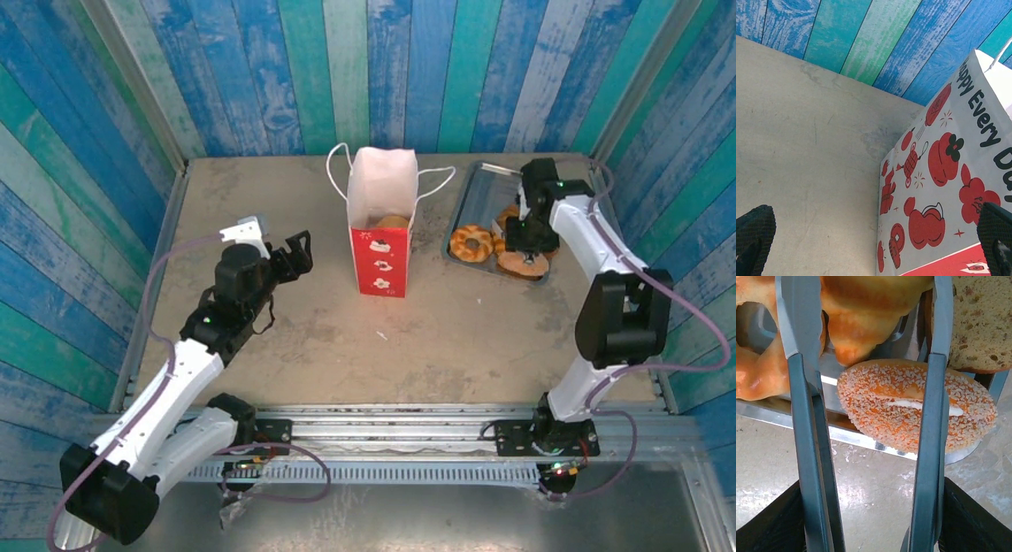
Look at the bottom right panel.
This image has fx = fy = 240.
Centering the claw on the striped roll at (870, 297) means moving it 3 mm left and 64 mm up.
Counting only the direction the gripper points, the striped roll at (870, 297) is ahead of the jaw tips by 87 mm.
